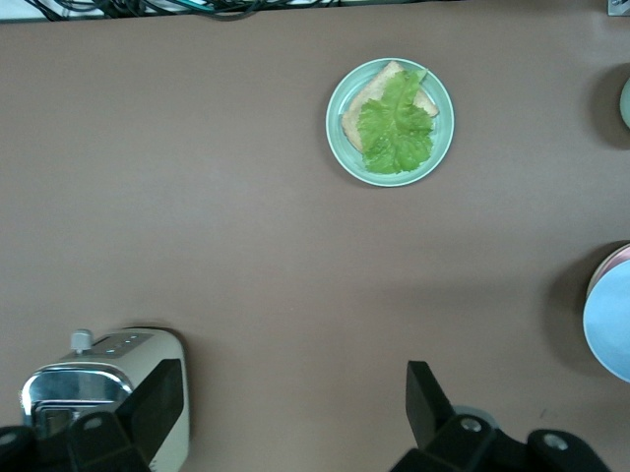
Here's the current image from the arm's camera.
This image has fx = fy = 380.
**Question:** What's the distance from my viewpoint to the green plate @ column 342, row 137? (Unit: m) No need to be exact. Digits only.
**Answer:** 0.61

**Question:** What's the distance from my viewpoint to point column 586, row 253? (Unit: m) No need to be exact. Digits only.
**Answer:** 0.62

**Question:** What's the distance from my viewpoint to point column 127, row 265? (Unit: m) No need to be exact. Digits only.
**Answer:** 0.65

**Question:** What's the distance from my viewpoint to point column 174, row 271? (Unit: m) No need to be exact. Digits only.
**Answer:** 0.64

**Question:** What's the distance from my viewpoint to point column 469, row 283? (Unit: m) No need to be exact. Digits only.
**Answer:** 0.63

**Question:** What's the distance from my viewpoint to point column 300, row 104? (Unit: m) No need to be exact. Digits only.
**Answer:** 0.62

